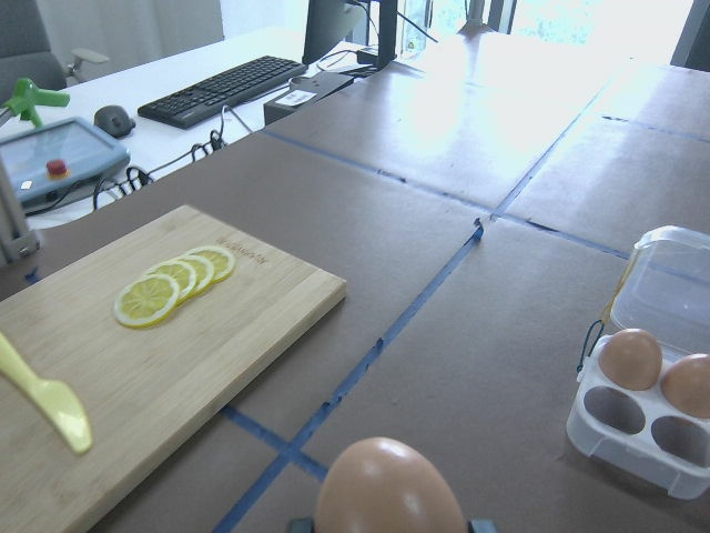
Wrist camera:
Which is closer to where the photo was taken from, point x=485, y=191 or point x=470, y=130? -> point x=485, y=191
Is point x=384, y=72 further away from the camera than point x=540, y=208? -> Yes.
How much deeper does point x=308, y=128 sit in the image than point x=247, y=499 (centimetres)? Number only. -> 63.7
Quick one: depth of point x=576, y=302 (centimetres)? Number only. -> 49.8
